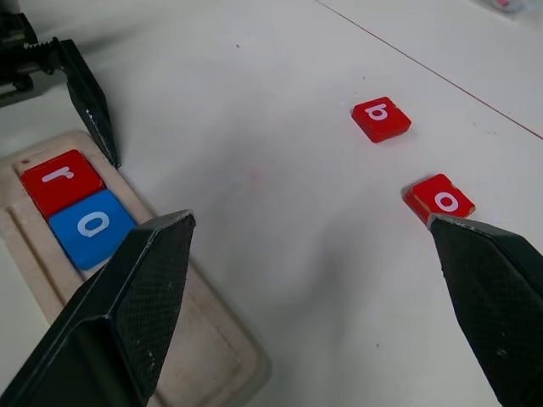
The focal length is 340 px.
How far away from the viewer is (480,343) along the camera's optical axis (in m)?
0.08

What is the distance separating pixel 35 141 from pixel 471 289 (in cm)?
24.4

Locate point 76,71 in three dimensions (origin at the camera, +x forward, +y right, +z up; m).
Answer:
(0.209, -0.121, 0.083)

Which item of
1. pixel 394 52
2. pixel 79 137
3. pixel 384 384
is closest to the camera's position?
pixel 384 384

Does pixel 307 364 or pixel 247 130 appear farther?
pixel 247 130

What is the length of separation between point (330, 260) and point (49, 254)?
0.491 ft

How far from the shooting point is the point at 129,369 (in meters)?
0.06

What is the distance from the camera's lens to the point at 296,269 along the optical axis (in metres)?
0.19

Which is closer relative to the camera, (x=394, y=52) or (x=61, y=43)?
(x=61, y=43)

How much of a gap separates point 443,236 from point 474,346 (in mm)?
29

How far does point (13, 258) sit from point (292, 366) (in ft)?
0.49

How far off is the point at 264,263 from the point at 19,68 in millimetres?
200

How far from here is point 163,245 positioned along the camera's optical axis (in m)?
0.08

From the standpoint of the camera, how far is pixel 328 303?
0.18 metres

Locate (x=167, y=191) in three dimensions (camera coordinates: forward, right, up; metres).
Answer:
(0.200, -0.060, 0.007)

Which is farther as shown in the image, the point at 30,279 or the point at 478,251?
the point at 30,279

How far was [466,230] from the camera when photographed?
8.2cm

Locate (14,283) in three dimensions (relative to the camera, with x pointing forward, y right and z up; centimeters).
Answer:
(16.1, -12.3, -3.9)

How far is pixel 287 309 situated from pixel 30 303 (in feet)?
0.41

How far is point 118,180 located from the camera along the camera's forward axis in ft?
0.65

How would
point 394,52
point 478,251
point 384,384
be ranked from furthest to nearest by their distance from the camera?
point 394,52, point 384,384, point 478,251

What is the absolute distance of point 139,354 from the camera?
6.5 centimetres

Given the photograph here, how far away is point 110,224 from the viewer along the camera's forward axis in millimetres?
173
